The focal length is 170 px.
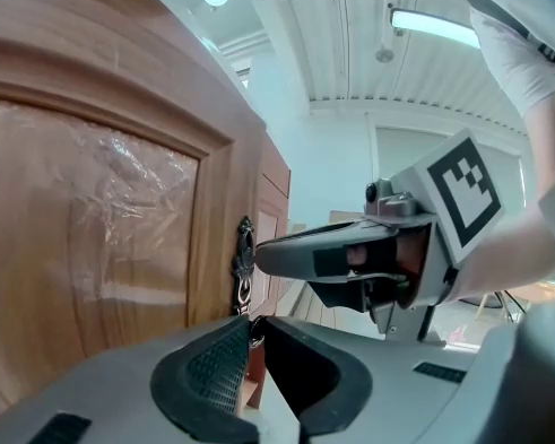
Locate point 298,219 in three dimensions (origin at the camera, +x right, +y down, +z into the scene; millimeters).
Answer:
(366, -40, 2924)

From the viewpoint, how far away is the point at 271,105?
103.05 inches

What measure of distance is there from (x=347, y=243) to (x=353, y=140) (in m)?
3.28

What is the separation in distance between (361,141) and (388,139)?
584 millimetres

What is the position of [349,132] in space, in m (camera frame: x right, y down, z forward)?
(1.293, -1.570, 2.799)

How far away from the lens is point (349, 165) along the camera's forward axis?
277.9cm

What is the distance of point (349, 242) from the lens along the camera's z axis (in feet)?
0.38

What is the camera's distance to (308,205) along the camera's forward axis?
2.90m

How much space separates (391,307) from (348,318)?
144.6cm

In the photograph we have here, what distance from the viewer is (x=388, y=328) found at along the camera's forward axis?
12.1 centimetres

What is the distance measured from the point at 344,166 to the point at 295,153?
0.87m

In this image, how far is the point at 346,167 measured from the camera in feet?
9.15

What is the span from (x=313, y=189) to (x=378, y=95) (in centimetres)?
209.5

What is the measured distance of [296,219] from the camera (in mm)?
2932

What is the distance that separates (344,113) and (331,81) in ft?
2.06

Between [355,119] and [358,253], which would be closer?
[358,253]

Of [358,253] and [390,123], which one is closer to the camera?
[358,253]

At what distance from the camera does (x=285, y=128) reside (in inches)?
120.84

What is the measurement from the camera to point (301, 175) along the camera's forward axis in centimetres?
296.2

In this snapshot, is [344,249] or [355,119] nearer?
[344,249]

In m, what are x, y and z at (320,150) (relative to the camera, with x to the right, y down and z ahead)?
(0.764, -1.244, 2.904)
